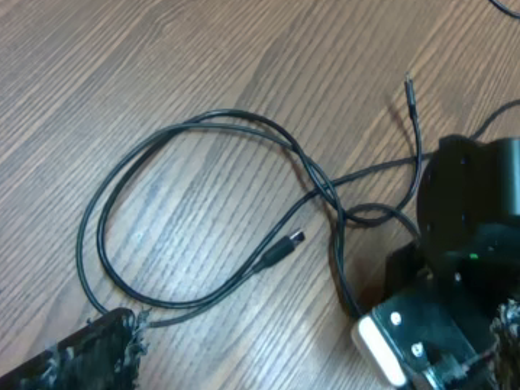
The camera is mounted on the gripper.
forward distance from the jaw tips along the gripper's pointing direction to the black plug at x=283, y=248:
25 centimetres.
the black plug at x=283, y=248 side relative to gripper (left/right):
Left.
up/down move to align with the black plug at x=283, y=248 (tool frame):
16 centimetres down.
